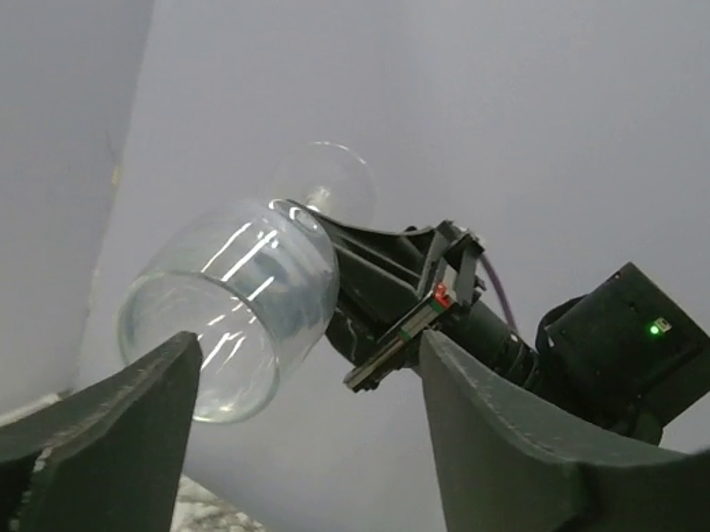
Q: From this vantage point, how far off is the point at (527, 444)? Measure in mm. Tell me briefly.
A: In this image, the depth of the point at (527, 444) is roughly 75 millimetres.
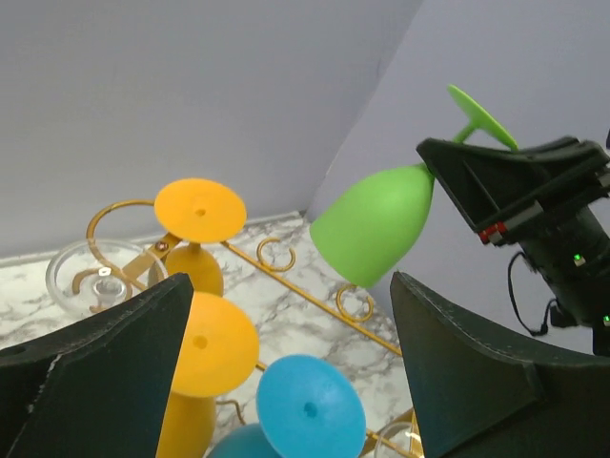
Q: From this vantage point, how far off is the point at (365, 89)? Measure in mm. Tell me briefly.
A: In this image, the depth of the point at (365, 89) is roughly 802 millimetres.
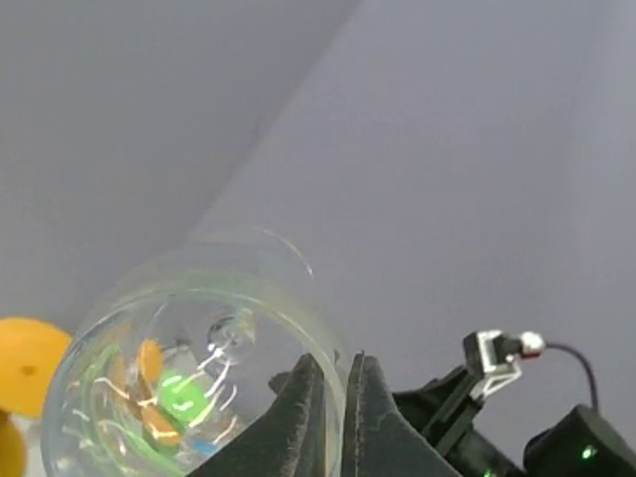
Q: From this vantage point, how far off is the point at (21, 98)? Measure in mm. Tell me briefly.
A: In this image, the depth of the point at (21, 98) is roughly 670 millimetres.
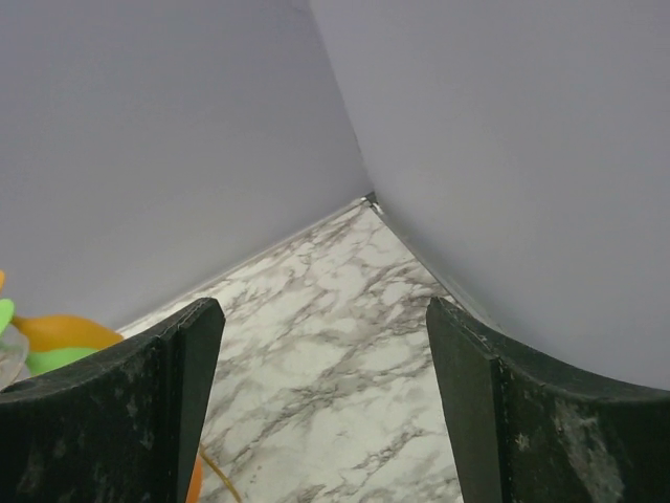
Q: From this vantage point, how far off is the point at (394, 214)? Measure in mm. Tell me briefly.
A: In this image, the depth of the point at (394, 214) is roughly 855 millimetres.
